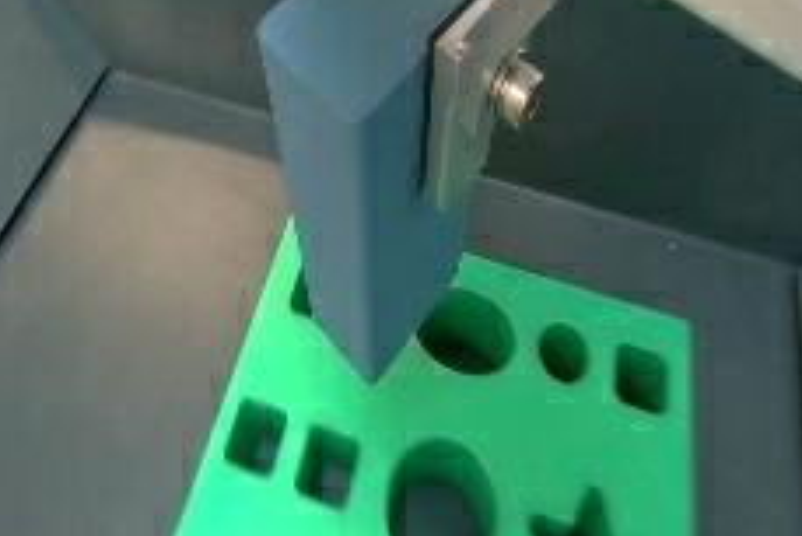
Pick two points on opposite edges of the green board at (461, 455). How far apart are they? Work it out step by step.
Physical size: about 23.7 cm
Edges: (208, 455), (691, 455)
Size in the image = 691 - 208 = 483 px
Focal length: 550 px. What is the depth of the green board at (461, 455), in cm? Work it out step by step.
Depth = focal length * physical size / size in the image = 550 * 23.7 / 483 = 27.0 cm
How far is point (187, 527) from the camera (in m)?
0.259
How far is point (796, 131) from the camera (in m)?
0.309
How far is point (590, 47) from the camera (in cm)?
32.2
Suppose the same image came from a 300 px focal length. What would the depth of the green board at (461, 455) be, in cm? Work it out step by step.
Depth = focal length * physical size / size in the image = 300 * 23.7 / 483 = 14.7 cm
